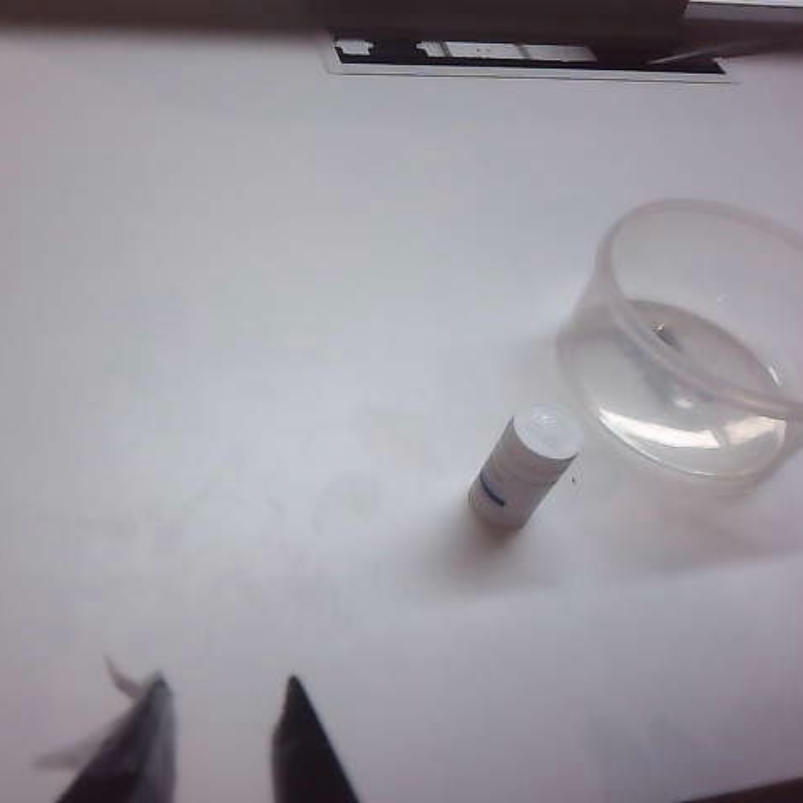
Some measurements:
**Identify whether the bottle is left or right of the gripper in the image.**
The bottle lies to the gripper's right.

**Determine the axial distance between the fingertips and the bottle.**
The forward distance from the fingertips along the gripper's pointing direction to the bottle is 0.219 metres.

